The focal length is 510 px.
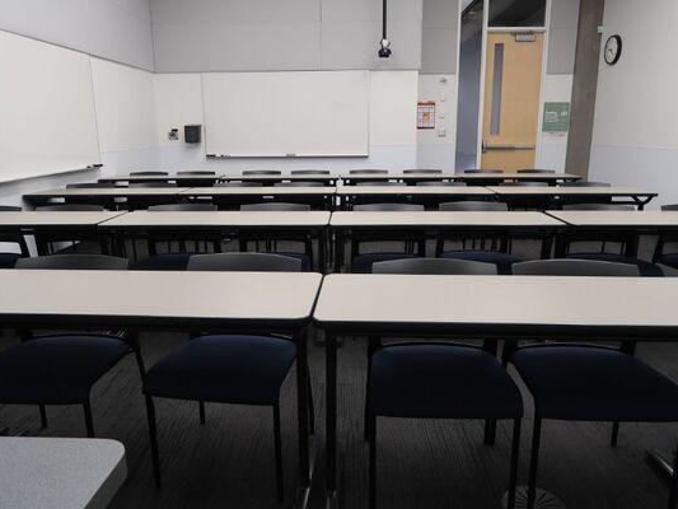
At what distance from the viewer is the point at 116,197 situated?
4.71m

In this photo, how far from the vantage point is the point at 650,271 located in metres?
3.19

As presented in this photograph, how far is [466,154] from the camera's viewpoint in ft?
28.2

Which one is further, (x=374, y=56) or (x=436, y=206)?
(x=374, y=56)

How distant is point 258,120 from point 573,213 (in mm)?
5303

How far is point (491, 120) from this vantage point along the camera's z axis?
8.30 meters

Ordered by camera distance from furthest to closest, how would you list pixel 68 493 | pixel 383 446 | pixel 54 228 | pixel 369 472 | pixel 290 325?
pixel 54 228 → pixel 383 446 → pixel 369 472 → pixel 290 325 → pixel 68 493

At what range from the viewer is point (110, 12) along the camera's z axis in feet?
20.7

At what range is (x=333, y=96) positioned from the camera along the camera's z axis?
7.61 metres

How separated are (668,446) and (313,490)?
1.58 m

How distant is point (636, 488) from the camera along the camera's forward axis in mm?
1992

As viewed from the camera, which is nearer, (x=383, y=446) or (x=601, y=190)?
(x=383, y=446)

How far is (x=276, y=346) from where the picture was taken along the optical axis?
208 cm

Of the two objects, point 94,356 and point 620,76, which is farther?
point 620,76

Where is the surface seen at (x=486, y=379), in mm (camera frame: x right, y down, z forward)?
(517, 439, 1788)

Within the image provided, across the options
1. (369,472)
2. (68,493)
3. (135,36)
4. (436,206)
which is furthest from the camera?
(135,36)

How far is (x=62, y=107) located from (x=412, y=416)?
525cm

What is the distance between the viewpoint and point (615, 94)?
23.9ft

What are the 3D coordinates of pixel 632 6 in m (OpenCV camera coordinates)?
(3.91, -3.30, 6.80)

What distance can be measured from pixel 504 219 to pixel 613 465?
5.27 ft

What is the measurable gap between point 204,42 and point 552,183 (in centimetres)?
532

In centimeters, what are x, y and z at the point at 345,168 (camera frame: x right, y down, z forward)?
(10, -134, 792)

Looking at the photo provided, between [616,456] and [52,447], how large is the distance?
224cm
